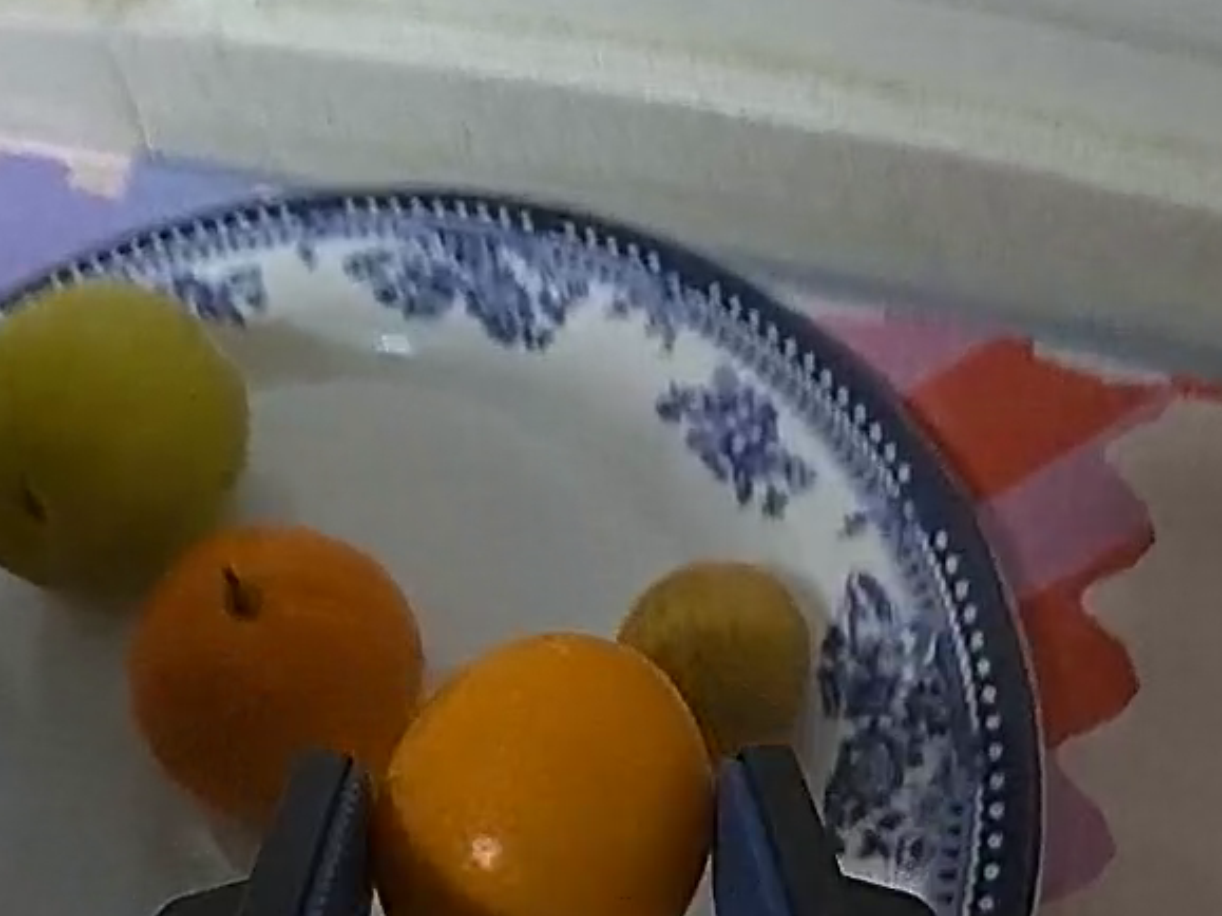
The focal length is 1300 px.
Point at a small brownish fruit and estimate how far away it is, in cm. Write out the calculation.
Position in the image: (720, 651)
Edges: (674, 572), (799, 729)
Apparent size = √((799 - 674)² + (729 - 572)²) = 201 px
True size ≈ 2.8 cm
Depth = focal length × true size / apparent size = 1300 × 2.8 / 201 = 18.1 cm
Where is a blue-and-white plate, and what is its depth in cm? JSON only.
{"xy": [906, 461], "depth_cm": 19.4}
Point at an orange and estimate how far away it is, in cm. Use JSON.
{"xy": [547, 819], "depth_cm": 10.5}
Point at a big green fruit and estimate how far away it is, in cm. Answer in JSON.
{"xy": [98, 440], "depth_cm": 18.1}
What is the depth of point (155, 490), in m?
0.185
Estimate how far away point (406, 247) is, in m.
0.239
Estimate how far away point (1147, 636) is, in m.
0.185
